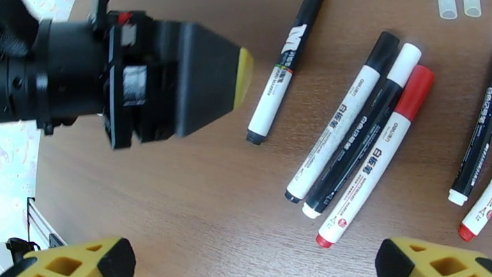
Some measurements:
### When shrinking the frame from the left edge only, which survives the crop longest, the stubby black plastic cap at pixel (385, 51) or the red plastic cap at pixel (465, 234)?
the red plastic cap

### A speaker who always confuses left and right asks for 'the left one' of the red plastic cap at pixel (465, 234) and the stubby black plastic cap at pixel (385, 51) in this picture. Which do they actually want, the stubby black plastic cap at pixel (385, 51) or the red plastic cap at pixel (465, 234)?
the red plastic cap

